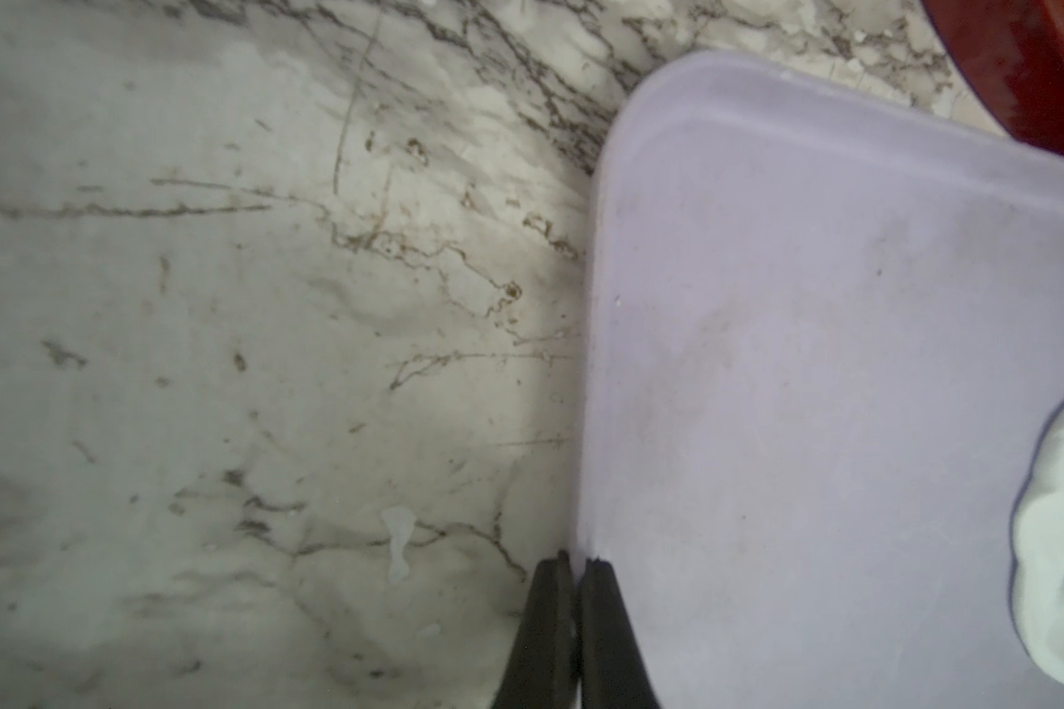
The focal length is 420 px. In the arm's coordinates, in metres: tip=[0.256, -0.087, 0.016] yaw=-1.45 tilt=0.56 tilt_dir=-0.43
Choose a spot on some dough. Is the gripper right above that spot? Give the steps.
Dough: pixel (1060, 532)
Going straight down, the gripper lands at: (563, 570)
Gap right in the picture ≈ 0.180 m
Gap up in the picture ≈ -0.011 m (measured in the arm's xy plane; from this camera angle, the point appears above the landing spot)
Picture right, in the arm's axes = (cos(yaw), sin(yaw)) = (cos(-1.45), sin(-1.45)) = (0.121, -0.993)
Picture up, in the arm's axes = (-sin(yaw), cos(yaw)) = (0.993, 0.121)
Move = gap right × picture right + gap up × picture up = 0.180 × (0.121, -0.993) + (-0.011) × (0.993, 0.121) = (0.011, -0.180) m
Goal = tip + move = (0.256, -0.087) + (0.011, -0.180) = (0.267, -0.267) m
Length of the move = √(0.011² + (-0.180)²) = 0.180 m
Lined up (within 0.02 m)? 0.180 ≥ 0.02, so no
